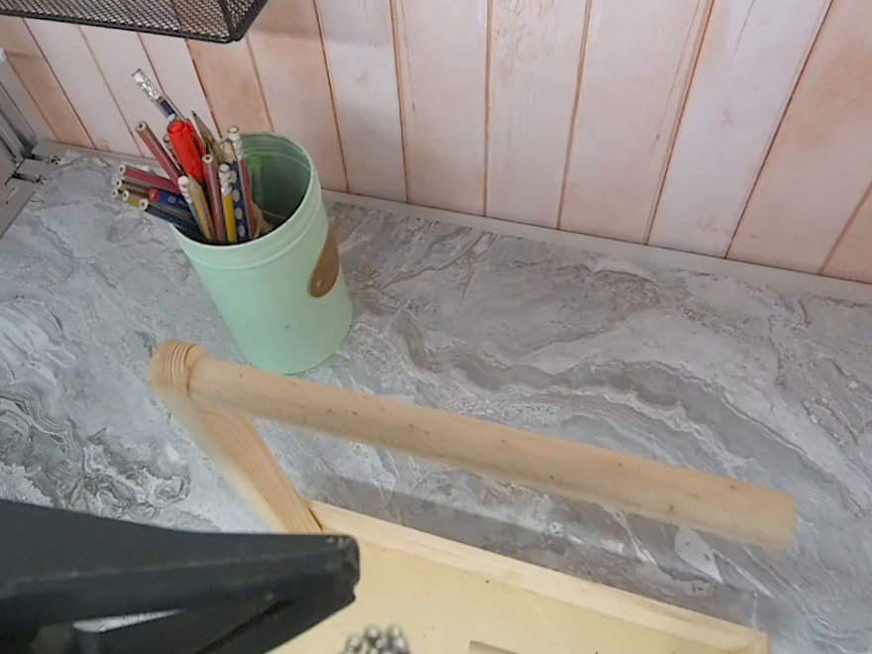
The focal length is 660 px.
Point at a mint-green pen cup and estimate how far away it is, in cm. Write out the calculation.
Position in the image: (276, 285)
Edge pixels: (207, 290), (328, 222)
Size in pixels = sqrt((328 - 207)^2 + (290 - 222)^2) = 139 px
Real size ≈ 9.6 cm
Depth = focal length * real size / size in pixels = 660 * 9.6 / 139 = 45.6 cm
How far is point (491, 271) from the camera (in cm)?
58.6
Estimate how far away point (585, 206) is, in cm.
57.4
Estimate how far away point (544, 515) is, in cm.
47.1
